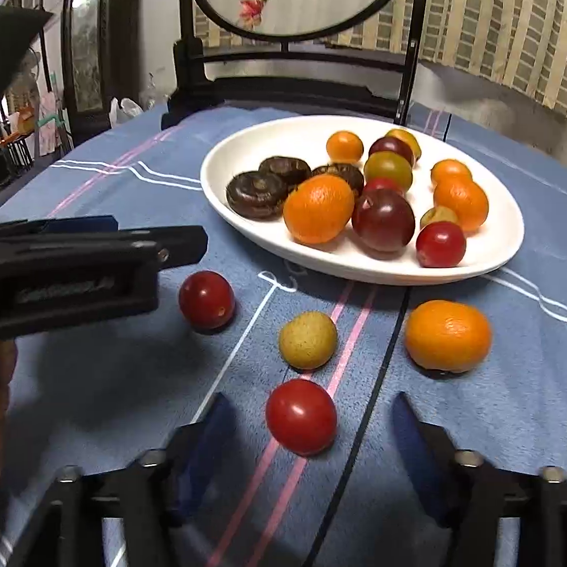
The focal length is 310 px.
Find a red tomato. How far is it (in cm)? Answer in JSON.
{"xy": [300, 412], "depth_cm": 10.9}
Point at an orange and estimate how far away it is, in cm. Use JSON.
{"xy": [448, 336], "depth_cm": 12.5}
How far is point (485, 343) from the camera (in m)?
0.126
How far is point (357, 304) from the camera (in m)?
0.171
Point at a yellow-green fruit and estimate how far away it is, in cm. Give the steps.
Position in the image: (309, 338)
Edges: (284, 359), (333, 322)
Apparent size = √((333 − 284)² + (359 − 322)²) = 61 px
Real size ≈ 2.8 cm
Distance from the camera = focal length × real size ÷ apparent size = 310 × 2.8 ÷ 61 = 14.2 cm
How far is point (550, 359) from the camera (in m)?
0.149
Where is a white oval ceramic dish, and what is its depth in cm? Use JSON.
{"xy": [300, 137], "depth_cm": 28.0}
